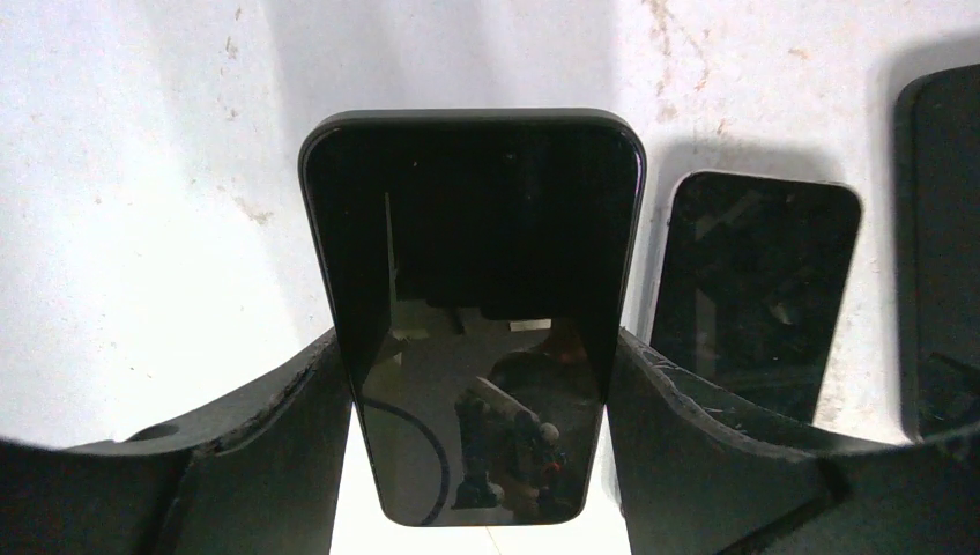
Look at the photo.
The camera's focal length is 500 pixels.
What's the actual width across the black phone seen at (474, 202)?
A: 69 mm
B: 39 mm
A: 69 mm
